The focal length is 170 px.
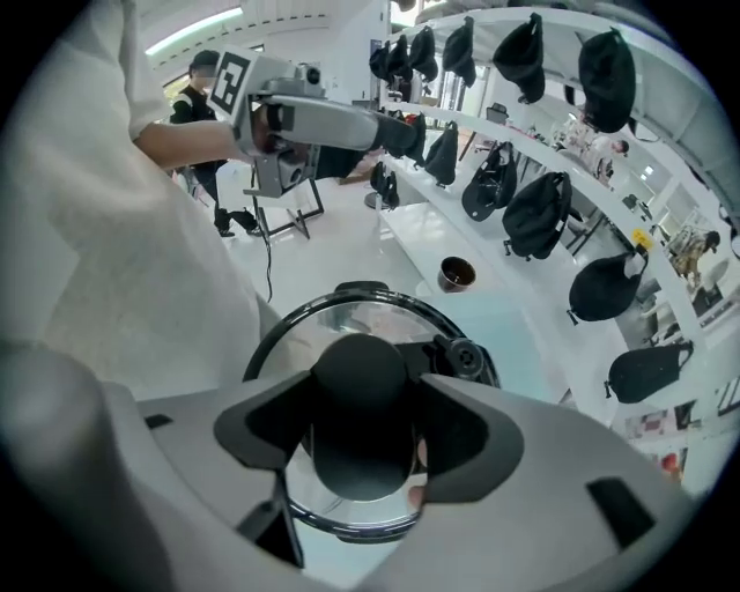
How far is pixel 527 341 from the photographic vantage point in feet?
1.230

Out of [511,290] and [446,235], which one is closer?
[511,290]

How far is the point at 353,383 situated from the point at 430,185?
98.6 cm

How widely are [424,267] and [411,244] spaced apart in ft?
0.759

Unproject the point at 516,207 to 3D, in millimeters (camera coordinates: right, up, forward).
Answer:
(423, 240, 382)

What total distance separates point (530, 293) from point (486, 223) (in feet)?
1.158

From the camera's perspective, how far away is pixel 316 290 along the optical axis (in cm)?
127.7

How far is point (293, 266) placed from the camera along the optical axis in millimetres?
1406

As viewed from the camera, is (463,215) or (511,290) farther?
(463,215)

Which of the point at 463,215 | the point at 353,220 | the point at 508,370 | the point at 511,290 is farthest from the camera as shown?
the point at 353,220

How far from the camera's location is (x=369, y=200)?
1.958 metres

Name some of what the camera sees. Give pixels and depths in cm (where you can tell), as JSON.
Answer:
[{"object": "glass lid", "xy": [304, 326]}, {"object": "black knob", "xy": [361, 389], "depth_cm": 9.6}]

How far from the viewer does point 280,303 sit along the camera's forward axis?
3.986 ft

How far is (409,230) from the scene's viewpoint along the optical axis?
1349 millimetres

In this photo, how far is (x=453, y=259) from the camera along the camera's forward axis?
38.99 inches

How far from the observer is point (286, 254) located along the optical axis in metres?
1.479

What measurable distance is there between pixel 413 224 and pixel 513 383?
4.351 feet

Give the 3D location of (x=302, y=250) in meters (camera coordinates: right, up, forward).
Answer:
(-0.600, 0.374, 1.509)
